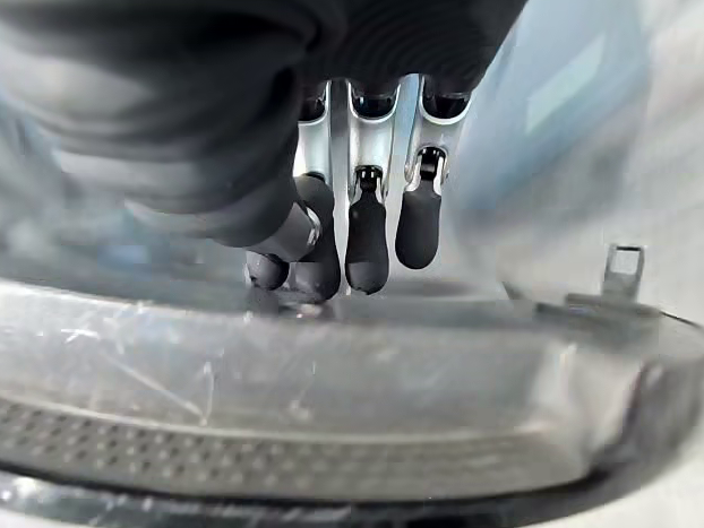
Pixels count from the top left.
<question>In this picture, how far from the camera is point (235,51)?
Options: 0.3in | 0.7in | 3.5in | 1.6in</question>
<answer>1.6in</answer>
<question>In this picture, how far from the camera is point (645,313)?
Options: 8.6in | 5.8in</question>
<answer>8.6in</answer>
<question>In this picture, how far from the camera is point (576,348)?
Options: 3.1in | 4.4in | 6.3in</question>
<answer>4.4in</answer>
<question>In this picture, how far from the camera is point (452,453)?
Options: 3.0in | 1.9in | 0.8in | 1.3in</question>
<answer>3.0in</answer>
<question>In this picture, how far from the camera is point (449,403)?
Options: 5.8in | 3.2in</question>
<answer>5.8in</answer>
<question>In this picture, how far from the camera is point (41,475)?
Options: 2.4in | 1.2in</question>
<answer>2.4in</answer>
